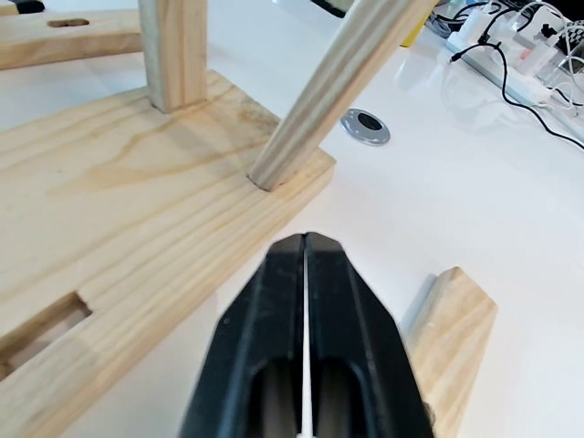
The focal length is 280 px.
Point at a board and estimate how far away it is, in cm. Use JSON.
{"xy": [132, 210], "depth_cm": 13.8}
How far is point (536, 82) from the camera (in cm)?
55.2
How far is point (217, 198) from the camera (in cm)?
15.8
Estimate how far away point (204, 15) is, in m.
0.160
